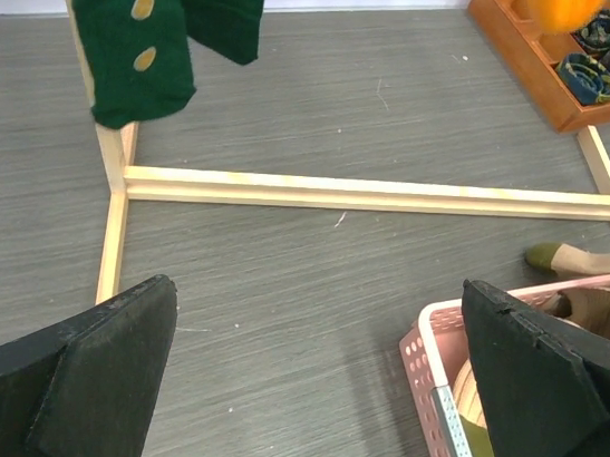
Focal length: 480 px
Which is the more distant of pixel (5, 20) and pixel (381, 300)? Tell me briefly.
=> Looks like pixel (5, 20).
how far away is pixel (154, 162) from the camera in this shot
Give it in centimetres. Tell me briefly.
=> That's 50.6 centimeters.
Work out how far pixel (241, 213) is from the camera's viewpoint. Give it in centimetres. Tell me briefly.
=> Roughly 49.8 centimeters.
Would you say pixel (414, 242) or pixel (209, 379) is farther from the camera? Tell me briefly.
=> I'd go with pixel (414, 242).
Find the distance between pixel (19, 201) and the camera. Give it in centimetres. Tell me briefly.
=> 45.7 centimeters from the camera.
